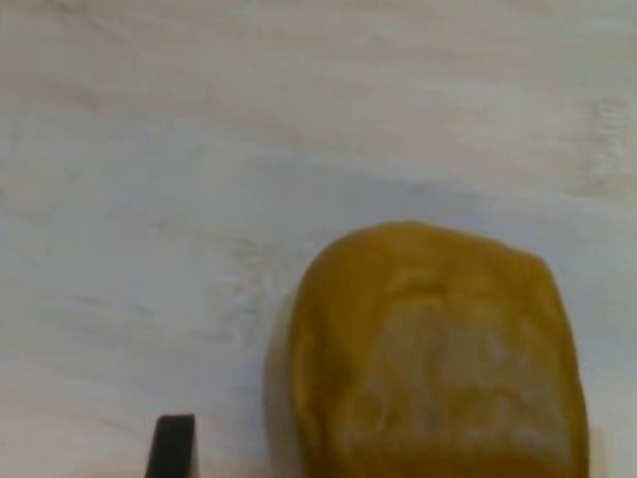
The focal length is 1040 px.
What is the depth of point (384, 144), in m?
0.26
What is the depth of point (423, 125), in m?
0.26
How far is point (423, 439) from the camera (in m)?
0.19
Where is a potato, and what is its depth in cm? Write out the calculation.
Location: (439, 408)
Endpoints: (296, 426), (583, 407)
Size in the image = sqrt((583 - 296)^2 + (426 - 407)^2) = 288 px
Physical size ≈ 5.3 cm
Depth = focal length * physical size / size in the image = 1040 * 5.3 / 288 = 19.1 cm
